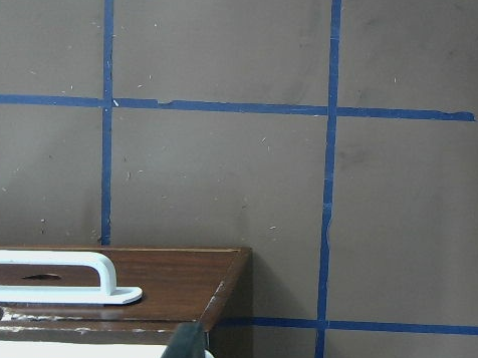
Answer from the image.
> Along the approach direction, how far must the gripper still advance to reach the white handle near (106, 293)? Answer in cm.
About 22.0 centimetres.
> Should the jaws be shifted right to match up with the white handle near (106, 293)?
No.
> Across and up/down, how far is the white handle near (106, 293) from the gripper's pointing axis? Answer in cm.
18.2 centimetres left; 7.4 centimetres down.
